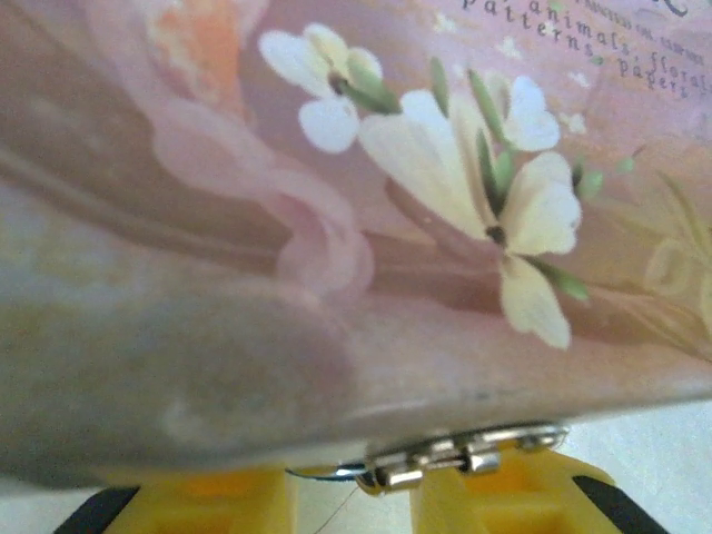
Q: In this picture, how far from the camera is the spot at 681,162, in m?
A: 0.061 metres.
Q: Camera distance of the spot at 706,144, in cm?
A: 6.7 centimetres.
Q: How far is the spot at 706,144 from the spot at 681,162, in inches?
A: 0.4 inches.
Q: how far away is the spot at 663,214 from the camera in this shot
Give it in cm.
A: 5.3 centimetres.
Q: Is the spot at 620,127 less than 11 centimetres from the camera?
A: Yep.
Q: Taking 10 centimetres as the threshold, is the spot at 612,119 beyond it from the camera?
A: Nope.
